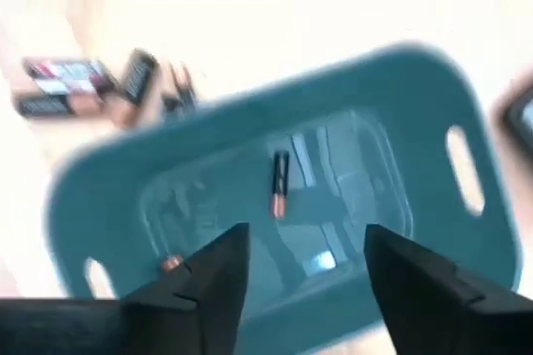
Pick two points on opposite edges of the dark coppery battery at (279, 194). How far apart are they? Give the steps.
Actual size ≈ 4.6 cm
Endpoints: (278, 219), (281, 151)
Size in pixels = √((281 - 278)² + (219 - 151)²) = 68 px
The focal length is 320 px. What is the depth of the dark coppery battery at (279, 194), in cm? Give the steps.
Distance from the camera = focal length · actual size / size in pixels = 320 · 4.6 / 68 = 21.6 cm
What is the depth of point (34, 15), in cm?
20.2
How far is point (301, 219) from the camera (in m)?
0.222
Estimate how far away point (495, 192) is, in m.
0.158
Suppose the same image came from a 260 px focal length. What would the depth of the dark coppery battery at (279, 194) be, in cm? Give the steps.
Distance from the camera = focal length · actual size / size in pixels = 260 · 4.6 / 68 = 17.6 cm
